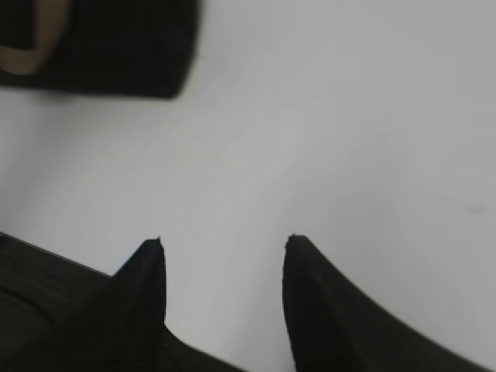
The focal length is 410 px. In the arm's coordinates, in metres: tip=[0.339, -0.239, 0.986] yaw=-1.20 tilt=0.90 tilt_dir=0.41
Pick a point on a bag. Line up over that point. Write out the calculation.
Bag: pixel (111, 50)
Spot straight below the gripper: (236, 346)
Gap right in the picture ≈ -0.097 m
Gap up in the picture ≈ 0.230 m
Picture right, in the arm's axes = (cos(yaw), sin(yaw)) = (cos(-1.20), sin(-1.20)) = (0.362, -0.932)
Picture up, in the arm's axes = (-sin(yaw), cos(yaw)) = (0.932, 0.362)
Move = gap right · picture right + gap up · picture up = -0.097 · (0.362, -0.932) + 0.230 · (0.932, 0.362) = (0.179, 0.174) m
Target = tip + move = (0.339, -0.239) + (0.179, 0.174) = (0.518, -0.065) m
Distance to move = √(0.179² + 0.174²) = 0.250 m
Already lined up (within 0.02 m)? 0.250 ≥ 0.02, so no
